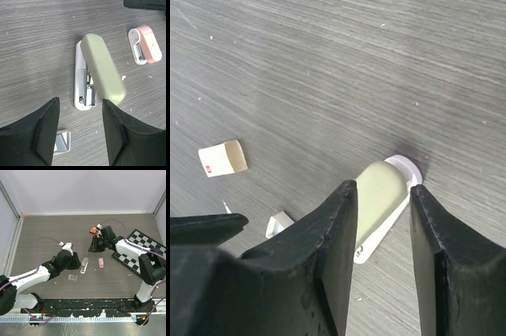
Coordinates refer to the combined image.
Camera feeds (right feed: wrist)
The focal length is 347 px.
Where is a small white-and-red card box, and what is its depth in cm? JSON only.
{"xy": [223, 159], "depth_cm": 33.6}
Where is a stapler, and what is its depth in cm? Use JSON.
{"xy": [381, 196], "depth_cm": 20.8}
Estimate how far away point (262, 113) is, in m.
0.310
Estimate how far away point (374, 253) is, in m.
0.277
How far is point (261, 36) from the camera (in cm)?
28.3
